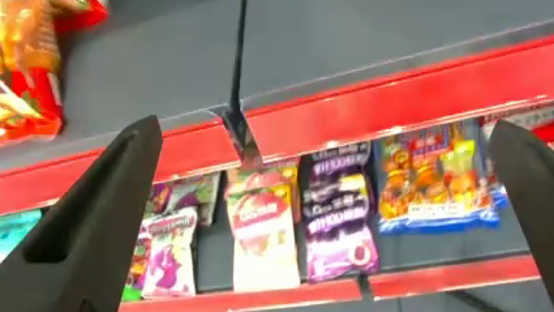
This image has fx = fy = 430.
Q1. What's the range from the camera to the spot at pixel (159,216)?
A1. 78.5 cm

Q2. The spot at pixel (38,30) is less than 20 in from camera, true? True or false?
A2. True

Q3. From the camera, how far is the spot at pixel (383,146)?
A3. 66.5 cm

